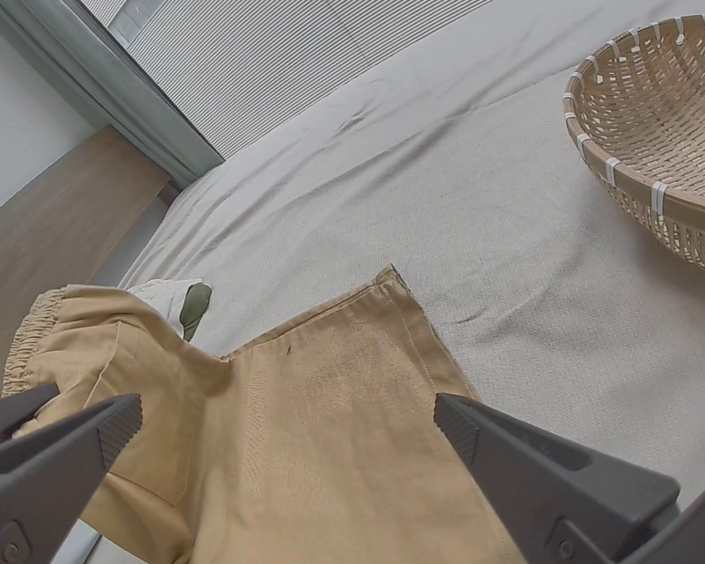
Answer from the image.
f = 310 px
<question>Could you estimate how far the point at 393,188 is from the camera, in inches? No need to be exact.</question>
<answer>15</answer>
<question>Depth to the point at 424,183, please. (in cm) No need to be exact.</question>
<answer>36</answer>
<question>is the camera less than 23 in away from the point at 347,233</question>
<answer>Yes</answer>
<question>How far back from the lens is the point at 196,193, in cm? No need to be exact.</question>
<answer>104</answer>
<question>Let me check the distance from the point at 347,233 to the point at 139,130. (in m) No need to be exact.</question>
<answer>1.20</answer>
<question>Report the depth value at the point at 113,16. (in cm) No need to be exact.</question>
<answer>75</answer>
